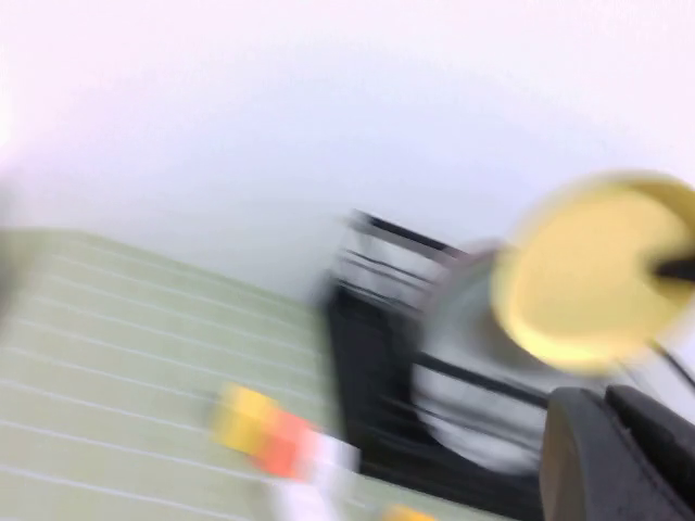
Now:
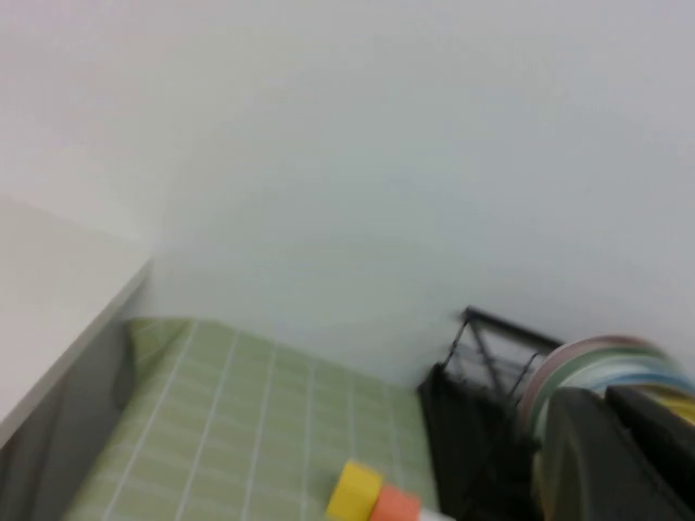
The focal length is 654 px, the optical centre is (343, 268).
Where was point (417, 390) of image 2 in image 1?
[320, 308]
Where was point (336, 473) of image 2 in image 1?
[229, 398]
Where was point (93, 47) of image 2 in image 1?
out of view
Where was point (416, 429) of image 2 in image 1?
[316, 348]
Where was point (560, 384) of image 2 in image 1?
[456, 302]
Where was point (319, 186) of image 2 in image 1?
[210, 92]
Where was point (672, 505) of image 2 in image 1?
on the gripper
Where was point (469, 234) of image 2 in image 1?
[372, 148]
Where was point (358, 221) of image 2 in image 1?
[255, 133]
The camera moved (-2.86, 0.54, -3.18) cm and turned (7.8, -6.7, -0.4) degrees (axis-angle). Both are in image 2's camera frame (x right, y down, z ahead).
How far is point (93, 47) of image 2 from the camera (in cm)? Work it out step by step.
Same point in image 1: out of view, so can't triangulate
Estimated depth ≈ 70.9 cm
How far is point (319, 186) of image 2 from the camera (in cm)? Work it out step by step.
Same point in image 1: (210, 92)
Lens distortion: small
Corrected for the turn = (210, 92) rotated by (-7.8, 6.7, 0.4) degrees = (292, 186)
Disparity in x = 292 − 319 = -27 px
Pixels from centre = 292 − 343 = -51 px
Depth = (focal length × move right − pixels from centre × move ahead) / disparity = (654 × (-2.86) − (-51) × (-3.18)) / (-27) = (-1870.44 − 162.18) / (-27) = -2032.62 / (-27) = 75.3 cm
